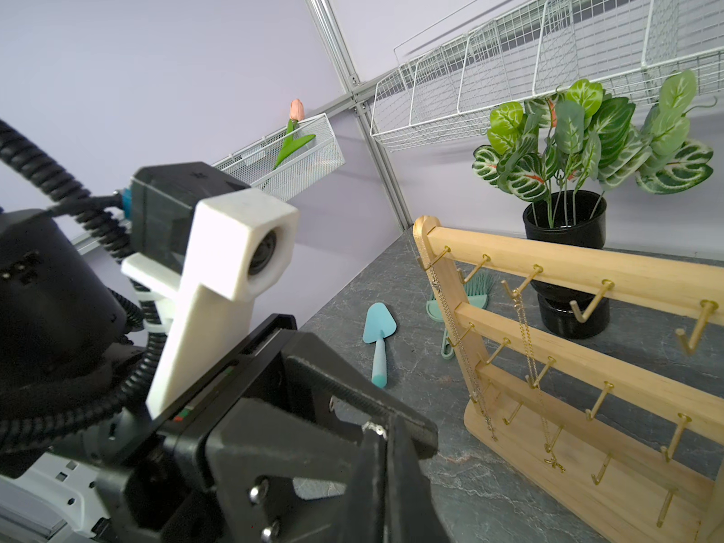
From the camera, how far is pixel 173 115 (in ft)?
1.983

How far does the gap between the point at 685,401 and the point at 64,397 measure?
0.314 metres

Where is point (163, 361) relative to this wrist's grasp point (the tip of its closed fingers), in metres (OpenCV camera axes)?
(-0.085, -0.015, 0.031)

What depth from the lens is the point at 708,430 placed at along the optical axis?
0.542 ft

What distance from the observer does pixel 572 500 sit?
29.5cm

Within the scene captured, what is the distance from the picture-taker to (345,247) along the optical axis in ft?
2.839

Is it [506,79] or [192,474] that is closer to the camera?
[192,474]

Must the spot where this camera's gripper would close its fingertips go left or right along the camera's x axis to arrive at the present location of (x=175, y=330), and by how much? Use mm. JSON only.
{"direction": "left", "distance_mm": 78}

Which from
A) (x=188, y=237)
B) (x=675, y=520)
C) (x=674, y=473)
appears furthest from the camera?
(x=675, y=520)

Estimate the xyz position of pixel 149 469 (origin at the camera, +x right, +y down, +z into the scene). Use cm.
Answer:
(-7.7, 6.7, 11.8)

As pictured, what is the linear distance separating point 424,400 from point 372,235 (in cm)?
53.4

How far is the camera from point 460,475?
0.367 m

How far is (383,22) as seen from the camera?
63.1 cm

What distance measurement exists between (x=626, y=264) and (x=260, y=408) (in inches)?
7.49

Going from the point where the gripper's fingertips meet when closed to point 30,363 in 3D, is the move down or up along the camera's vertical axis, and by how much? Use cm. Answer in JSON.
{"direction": "up", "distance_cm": 1.8}

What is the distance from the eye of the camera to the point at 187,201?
0.105 m

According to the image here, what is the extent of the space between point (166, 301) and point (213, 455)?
0.056 meters

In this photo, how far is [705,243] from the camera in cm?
43.0

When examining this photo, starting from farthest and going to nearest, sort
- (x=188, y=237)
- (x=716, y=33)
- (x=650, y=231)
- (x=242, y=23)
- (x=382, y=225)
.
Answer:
1. (x=382, y=225)
2. (x=242, y=23)
3. (x=650, y=231)
4. (x=716, y=33)
5. (x=188, y=237)

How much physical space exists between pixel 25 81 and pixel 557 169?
0.789 metres

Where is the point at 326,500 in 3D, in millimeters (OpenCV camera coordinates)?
(-14, 90, 132)

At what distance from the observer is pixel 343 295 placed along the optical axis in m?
0.797

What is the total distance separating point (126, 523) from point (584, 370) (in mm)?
269

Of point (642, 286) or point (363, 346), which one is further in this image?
point (363, 346)

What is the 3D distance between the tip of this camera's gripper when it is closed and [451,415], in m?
0.382

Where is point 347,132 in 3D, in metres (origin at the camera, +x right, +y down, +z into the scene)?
(-0.035, -0.353, 0.823)

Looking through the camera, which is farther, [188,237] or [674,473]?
[674,473]
